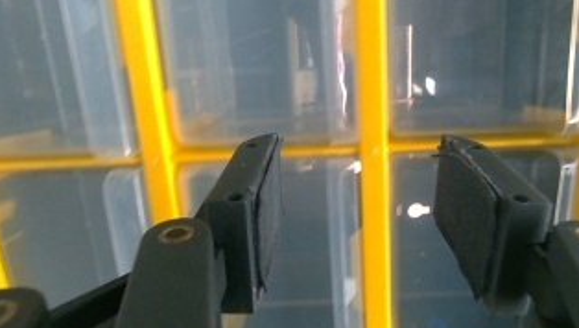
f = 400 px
> What is the distance between the camera and point (17, 56)? A rough figure will do.
Somewhere near 18 centimeters.
> Which one is more distant from the lens: the yellow divider at (371, 166) or point (236, 258)?
That would be the yellow divider at (371, 166).
> How far is point (314, 58) from where the picture was taken? A rough figure will do.
I'd estimate 17 centimeters.
> Which is nearer to the camera, would you say: point (496, 93) or point (413, 281)?
I'd say point (496, 93).
> Where along the depth axis is point (544, 15), counting from the camera? A rough figure will do.
Point (544, 15) sits about 15 centimeters away.
> 40 centimeters — is point (319, 93) closer than that to the camera?
yep
> How far is the yellow divider at (371, 166) from point (314, 58)? A rough figure will do.
Around 5 centimeters.
